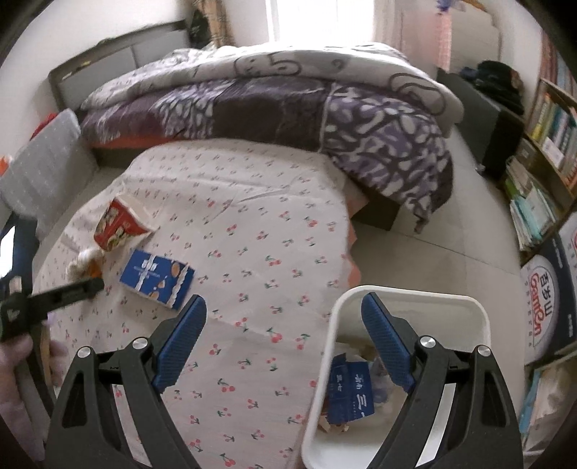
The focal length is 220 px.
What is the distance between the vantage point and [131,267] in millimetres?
249

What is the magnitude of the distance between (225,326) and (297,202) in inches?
7.50

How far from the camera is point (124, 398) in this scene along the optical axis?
16.0cm

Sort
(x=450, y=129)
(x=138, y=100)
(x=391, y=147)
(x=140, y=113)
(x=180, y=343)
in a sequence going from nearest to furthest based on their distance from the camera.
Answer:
(x=180, y=343), (x=391, y=147), (x=450, y=129), (x=140, y=113), (x=138, y=100)

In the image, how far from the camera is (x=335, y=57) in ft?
1.289

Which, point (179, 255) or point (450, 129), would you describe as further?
point (450, 129)

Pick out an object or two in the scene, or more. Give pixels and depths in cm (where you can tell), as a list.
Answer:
- blue carton (352,393): 27.9 cm
- bookshelf (541,162)
- white bin (444,297): 21.4 cm
- blue box (155,274): 23.9 cm
- red carton (119,227): 26.5 cm

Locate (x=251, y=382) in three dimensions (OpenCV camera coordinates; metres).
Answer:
(-0.032, 0.140, 0.184)

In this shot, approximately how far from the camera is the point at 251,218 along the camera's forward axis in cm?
30.3

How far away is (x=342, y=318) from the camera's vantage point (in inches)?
9.83

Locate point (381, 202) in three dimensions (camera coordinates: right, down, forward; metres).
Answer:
(0.252, -0.095, 0.535)

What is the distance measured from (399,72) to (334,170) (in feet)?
0.997

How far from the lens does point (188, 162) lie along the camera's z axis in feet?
1.311

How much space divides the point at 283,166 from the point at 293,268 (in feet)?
0.639

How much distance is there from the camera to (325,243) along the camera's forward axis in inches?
10.69

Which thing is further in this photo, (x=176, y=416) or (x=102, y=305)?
(x=102, y=305)

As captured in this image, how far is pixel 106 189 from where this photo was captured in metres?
0.428

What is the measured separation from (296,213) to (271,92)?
0.310m
